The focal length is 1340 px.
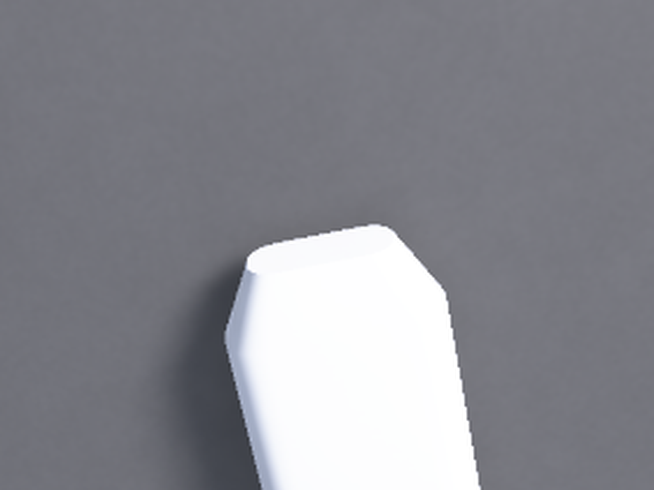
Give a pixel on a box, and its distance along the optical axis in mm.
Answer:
(192, 31), 101 mm

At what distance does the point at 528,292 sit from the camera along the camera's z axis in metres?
0.112

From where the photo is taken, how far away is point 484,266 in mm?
111

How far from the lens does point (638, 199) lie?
4.28 inches

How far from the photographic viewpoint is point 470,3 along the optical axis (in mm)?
101

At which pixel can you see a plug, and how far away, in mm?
(370,484), 109 mm

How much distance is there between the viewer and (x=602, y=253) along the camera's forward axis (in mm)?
111
